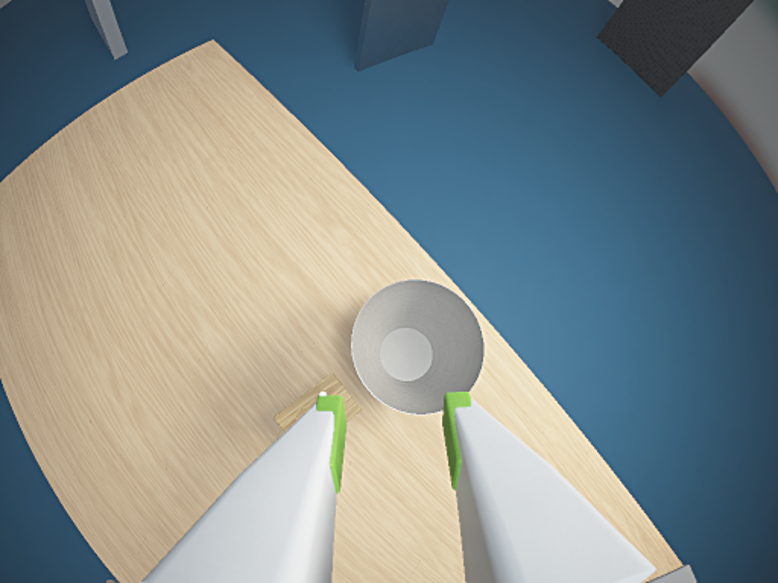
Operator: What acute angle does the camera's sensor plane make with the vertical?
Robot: 69°.
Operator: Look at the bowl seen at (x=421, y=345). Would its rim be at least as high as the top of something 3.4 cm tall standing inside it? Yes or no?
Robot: Yes.
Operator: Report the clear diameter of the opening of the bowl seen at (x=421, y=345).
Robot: 13.6 cm.
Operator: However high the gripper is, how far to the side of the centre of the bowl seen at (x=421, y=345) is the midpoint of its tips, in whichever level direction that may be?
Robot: 9.7 cm.
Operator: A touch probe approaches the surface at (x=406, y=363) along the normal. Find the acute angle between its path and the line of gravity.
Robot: 0°.
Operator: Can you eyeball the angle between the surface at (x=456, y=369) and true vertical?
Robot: 32°.
